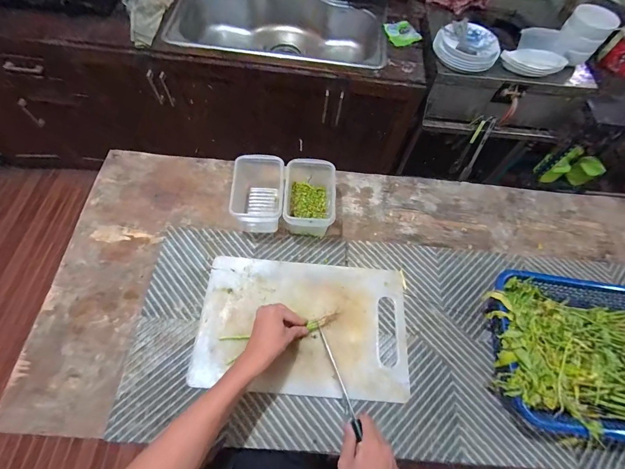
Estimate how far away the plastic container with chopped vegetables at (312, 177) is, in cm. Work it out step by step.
Edge pixels: (308, 158), (308, 235)
True span ≈ 16.9 cm
Span in pixels = 235 - 158 = 77 px
Focal length ≈ 310 px
Distance = focal length * true span / span in pixels = 310 * 16.9 / 77 = 68.0 cm
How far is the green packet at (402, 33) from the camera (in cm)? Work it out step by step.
Edge pixels: (385, 34), (420, 34)
True span ≈ 13.9 cm
Span in pixels = 420 - 385 = 35 px
Distance = focal length * true span / span in pixels = 310 * 13.9 / 35 = 123.1 cm
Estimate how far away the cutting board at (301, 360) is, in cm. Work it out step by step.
Edge pixels: (198, 323), (406, 338)
True span ≈ 40.6 cm
Span in pixels = sqrt((406 - 198)^2 + (338 - 323)^2) = 209 px
Distance = focal length * true span / span in pixels = 310 * 40.6 / 209 = 60.2 cm
